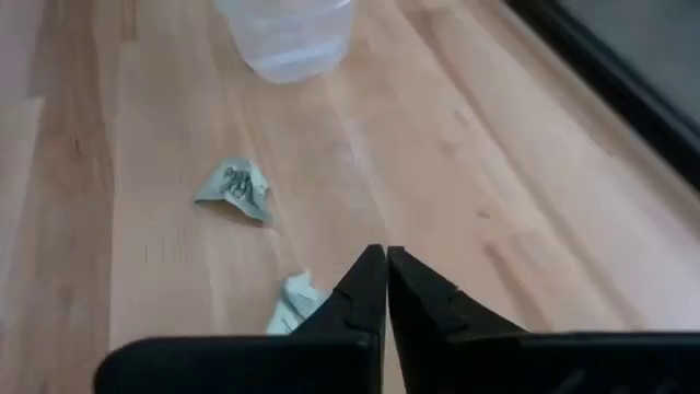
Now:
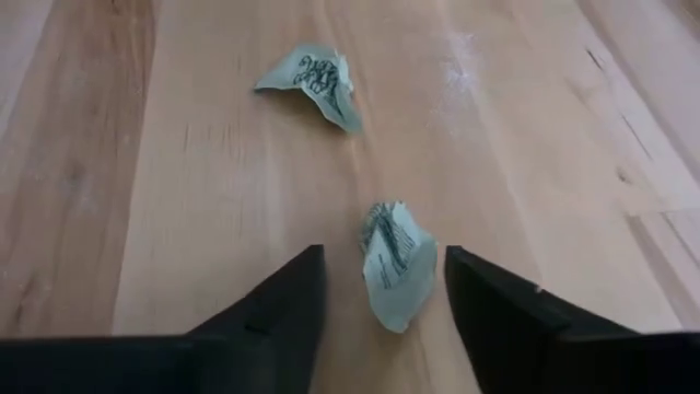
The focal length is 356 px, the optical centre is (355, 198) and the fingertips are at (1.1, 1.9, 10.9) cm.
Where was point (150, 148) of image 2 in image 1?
[120, 263]
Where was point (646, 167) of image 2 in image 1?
[500, 202]
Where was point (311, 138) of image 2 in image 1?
[238, 231]
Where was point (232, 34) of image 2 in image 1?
[172, 157]
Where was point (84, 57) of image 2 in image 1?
[61, 201]
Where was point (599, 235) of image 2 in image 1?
[464, 264]
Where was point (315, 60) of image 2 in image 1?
[235, 171]
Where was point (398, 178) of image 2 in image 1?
[309, 251]
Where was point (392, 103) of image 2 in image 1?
[299, 190]
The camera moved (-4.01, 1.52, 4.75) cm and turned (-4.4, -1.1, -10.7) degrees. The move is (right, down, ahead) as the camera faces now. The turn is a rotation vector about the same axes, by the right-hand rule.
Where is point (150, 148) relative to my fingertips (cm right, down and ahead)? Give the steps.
Same point in image 1: (120, 263)
Lens distortion: small
Corrected for the turn = (120, 263) rotated by (4.4, 1.1, 10.7) degrees = (126, 192)
Parallax in y = 192 - 148 = 44 px
Pixels from centre = 192 - 198 = -6 px
Depth = (focal length × move down - pixels from centre × move ahead) / parallax = (356 × 1.52 - (-6) × 4.75) / 44 = (541.12 - (-28.5)) / 44 = 569.62 / 44 = 12.9 cm
Right of the camera = (x - centre x) × depth / focal length = (150 - 355) × 12.9 / 356 = -7.4 cm
Down from the camera = (y - centre y) × depth / focal length = (148 - 198) × 12.9 / 356 = -1.8 cm
From the fingertips = (right, down, depth) - fingertips = (-7.4, -1.8, 12.9) - (1.1, 1.9, 10.9) = (-8.5, -3.7, 2.0) cm
If I closed now, would that point be between the fingertips? no
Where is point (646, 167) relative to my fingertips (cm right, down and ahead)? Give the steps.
Same point in image 1: (500, 202)
Lens distortion: small
Corrected for the turn = (500, 202) rotated by (4.4, 1.1, 10.7) degrees = (507, 202)
Parallax in x = 507 - 646 = -139 px
Pixels from centre = 507 - 355 = 152 px
Depth = (focal length × move right - pixels from centre × move ahead) / parallax = (356 × (-4.01) - 152 × 4.75) / (-139) = (-1427.56 - 722) / (-139) = -2149.56 / (-139) = 15.5 cm
Right of the camera ≈ 12.9 cm
Down from the camera ≈ -1.4 cm
From the fingertips = (right, down, depth) - fingertips = (12.9, -1.4, 15.5) - (1.1, 1.9, 10.9) = (11.8, -3.3, 4.6) cm
If I closed now, would that point be between the fingertips? no
